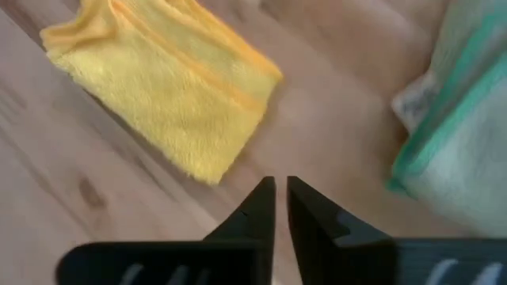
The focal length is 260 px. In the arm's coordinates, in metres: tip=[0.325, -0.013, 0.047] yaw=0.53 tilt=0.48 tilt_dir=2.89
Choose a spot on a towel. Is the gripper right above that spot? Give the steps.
Towel: at (162, 90)
Where the gripper would land: (305, 170)
Offset right in the picture ≈ -0.098 m
Offset up in the picture ≈ 0.054 m
Picture right, in the arm's axes = (cos(yaw), sin(yaw)) = (cos(0.53), sin(0.53)) = (0.863, 0.506)
Picture up, in the arm's axes = (-sin(yaw), cos(yaw)) = (-0.506, 0.863)
Move = offset right · picture right + offset up · picture up = -0.098 · (0.863, 0.506) + 0.054 · (-0.506, 0.863) = (-0.112, -0.003) m
New position = tip + move = (0.325, -0.013) + (-0.112, -0.003) = (0.213, -0.016) m
Distance to move = √((-0.112)² + (-0.003)²) = 0.112 m
Lined up (within 0.02 m)? 0.112 ≥ 0.02, so no
